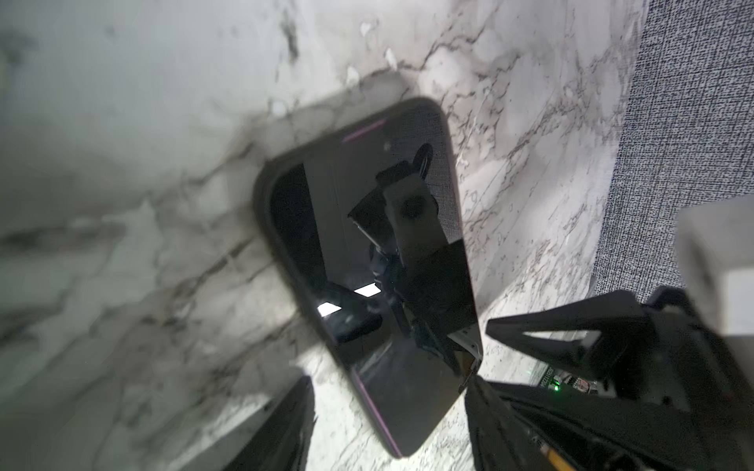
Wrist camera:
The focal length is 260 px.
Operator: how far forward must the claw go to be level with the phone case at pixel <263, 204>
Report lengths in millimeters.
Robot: 5
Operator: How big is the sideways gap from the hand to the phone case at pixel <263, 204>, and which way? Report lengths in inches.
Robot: left 1.3
